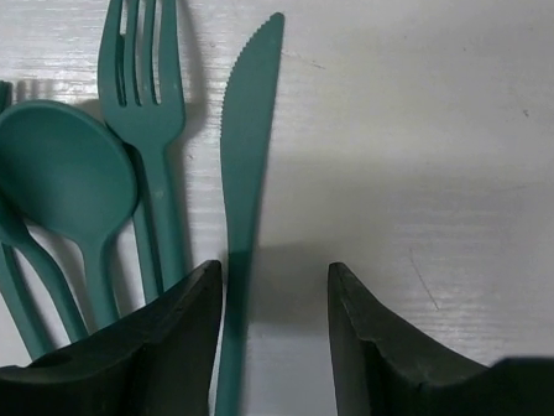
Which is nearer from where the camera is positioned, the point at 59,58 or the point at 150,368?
the point at 150,368

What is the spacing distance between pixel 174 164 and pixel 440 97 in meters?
0.080

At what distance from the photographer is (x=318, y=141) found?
141 mm

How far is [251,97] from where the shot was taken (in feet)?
0.457

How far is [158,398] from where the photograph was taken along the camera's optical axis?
8.1 cm

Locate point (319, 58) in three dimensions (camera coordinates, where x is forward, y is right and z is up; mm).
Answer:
(136, 12, 42)

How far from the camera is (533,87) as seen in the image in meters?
0.132

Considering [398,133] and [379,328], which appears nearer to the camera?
[379,328]

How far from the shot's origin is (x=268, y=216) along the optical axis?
0.148 m

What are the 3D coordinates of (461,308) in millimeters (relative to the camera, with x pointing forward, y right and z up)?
(148, 57, -31)

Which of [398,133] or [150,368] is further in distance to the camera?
[398,133]

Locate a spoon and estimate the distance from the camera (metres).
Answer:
(64, 171), 0.141 metres

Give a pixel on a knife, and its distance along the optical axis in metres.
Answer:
(245, 191), 0.146 metres

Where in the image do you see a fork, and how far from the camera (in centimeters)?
[147,79], 13.1 centimeters

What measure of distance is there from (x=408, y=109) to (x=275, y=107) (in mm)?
38

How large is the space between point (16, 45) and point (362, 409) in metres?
0.140

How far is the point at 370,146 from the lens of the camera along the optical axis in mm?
140

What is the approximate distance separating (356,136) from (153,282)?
0.077 m

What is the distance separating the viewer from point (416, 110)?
0.136 metres

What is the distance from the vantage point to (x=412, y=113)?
5.38 inches
